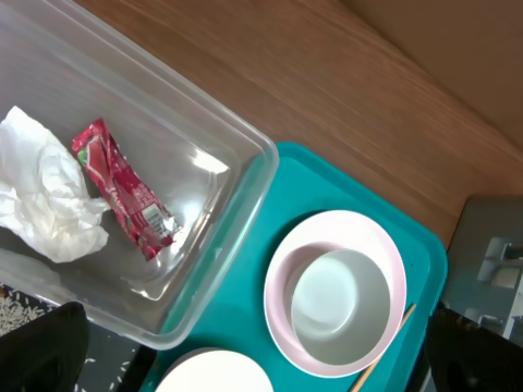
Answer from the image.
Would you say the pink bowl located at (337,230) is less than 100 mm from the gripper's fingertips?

no

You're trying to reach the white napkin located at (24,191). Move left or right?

left

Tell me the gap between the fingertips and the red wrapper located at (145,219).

266 mm

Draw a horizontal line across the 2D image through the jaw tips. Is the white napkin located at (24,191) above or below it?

above

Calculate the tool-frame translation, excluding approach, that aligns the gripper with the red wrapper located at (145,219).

109 mm left, 96 mm down

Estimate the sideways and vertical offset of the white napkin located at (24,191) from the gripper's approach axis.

190 mm left, 49 mm down

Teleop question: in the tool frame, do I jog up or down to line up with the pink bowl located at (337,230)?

down

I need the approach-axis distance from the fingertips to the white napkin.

186 mm

